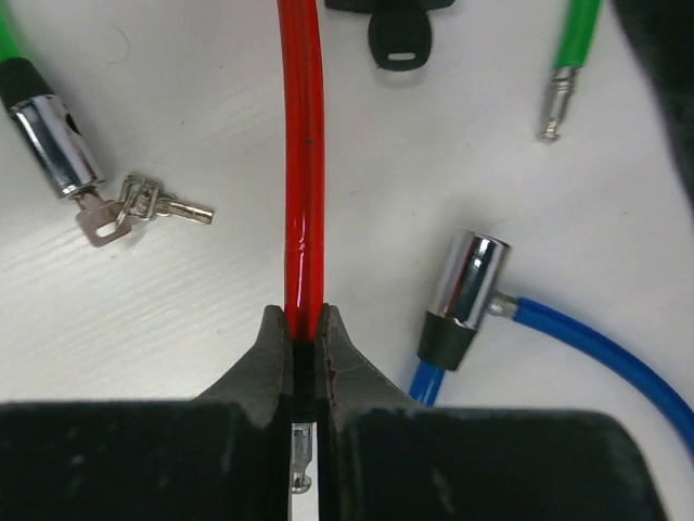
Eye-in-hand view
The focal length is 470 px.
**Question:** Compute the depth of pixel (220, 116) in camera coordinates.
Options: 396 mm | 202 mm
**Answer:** 202 mm

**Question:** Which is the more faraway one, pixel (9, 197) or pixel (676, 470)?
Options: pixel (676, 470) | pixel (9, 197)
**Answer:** pixel (676, 470)

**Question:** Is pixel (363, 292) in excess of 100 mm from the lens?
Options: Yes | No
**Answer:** Yes

